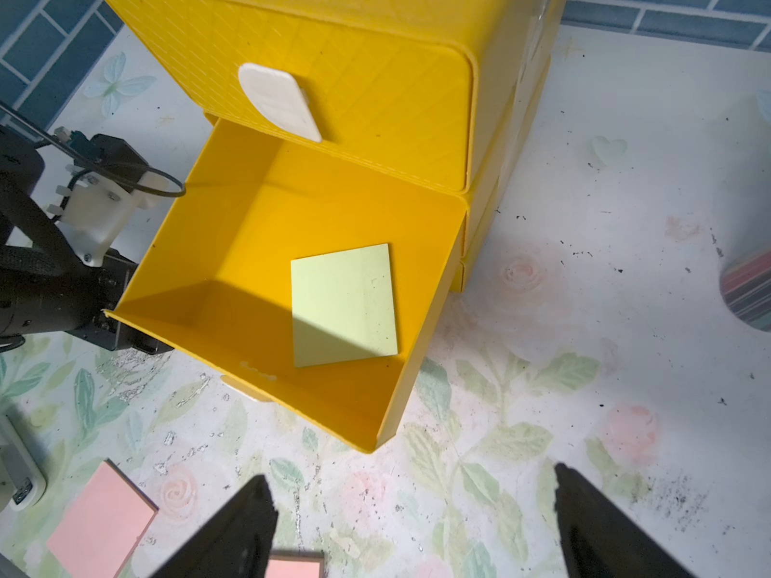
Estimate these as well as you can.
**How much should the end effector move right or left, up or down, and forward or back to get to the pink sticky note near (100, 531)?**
28.0cm to the left, then 21.8cm down, then 11.1cm forward

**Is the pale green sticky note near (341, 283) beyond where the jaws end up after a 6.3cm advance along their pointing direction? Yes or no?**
yes

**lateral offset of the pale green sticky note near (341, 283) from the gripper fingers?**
4.9cm to the left

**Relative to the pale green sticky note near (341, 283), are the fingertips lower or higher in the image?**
lower

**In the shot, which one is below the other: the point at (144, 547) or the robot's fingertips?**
the point at (144, 547)

